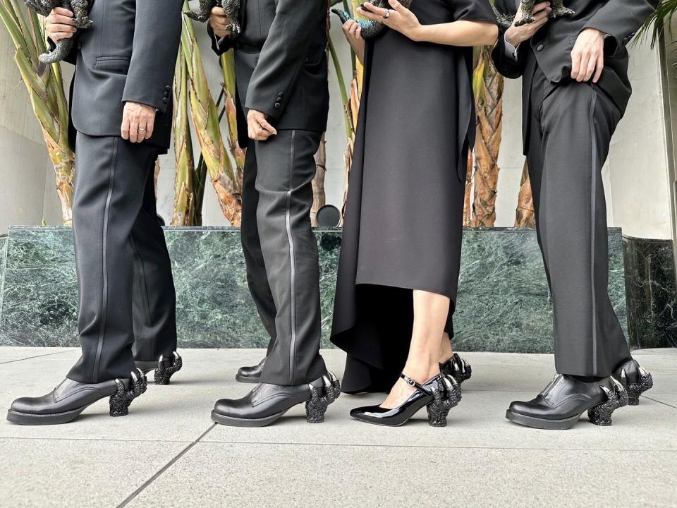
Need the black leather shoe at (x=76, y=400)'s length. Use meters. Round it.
roughly 0.3 m
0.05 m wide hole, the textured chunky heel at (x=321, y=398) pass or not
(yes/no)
no
